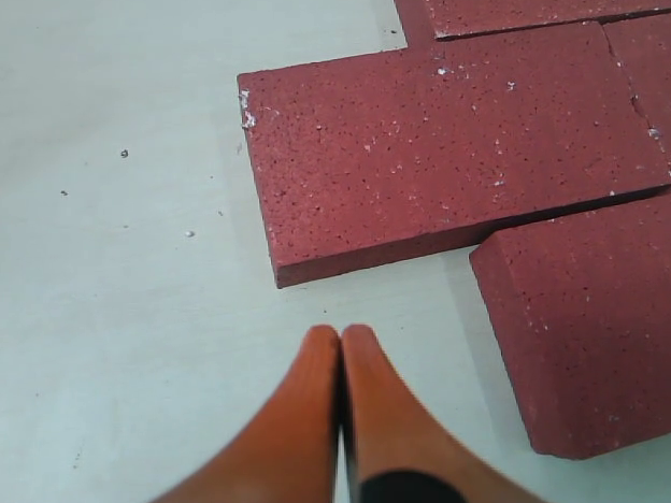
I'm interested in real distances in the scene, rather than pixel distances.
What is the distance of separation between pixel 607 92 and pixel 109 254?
314 mm

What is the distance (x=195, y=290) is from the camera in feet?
1.026

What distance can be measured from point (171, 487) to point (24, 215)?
0.584ft

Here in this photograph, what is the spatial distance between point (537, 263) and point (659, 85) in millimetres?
151

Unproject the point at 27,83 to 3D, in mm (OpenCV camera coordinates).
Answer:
(-200, -109, 342)

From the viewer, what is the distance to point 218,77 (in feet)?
1.168

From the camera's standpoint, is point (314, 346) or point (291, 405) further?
point (314, 346)

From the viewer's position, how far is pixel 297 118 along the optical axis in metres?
0.296

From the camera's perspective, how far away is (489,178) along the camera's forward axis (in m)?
0.296

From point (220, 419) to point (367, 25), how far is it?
28.3cm

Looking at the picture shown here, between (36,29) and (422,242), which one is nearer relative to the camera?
(422,242)

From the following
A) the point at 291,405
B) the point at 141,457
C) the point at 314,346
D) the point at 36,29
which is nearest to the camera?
the point at 291,405

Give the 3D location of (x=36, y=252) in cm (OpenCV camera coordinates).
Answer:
(-17.4, 0.0, 31.1)

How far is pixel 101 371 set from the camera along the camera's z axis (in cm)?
29.6

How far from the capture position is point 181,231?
32.2 centimetres

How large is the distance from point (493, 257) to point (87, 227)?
23.8cm

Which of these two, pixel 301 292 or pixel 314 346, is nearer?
pixel 314 346

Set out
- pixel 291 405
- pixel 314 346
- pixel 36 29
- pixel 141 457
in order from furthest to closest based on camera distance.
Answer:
pixel 36 29 > pixel 141 457 > pixel 314 346 > pixel 291 405

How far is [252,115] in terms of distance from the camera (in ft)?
0.966

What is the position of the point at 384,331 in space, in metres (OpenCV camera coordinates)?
(0.029, 0.047, 0.316)

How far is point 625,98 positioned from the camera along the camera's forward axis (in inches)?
12.64

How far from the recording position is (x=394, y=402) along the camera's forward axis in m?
0.085

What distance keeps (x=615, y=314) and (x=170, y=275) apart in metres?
0.246
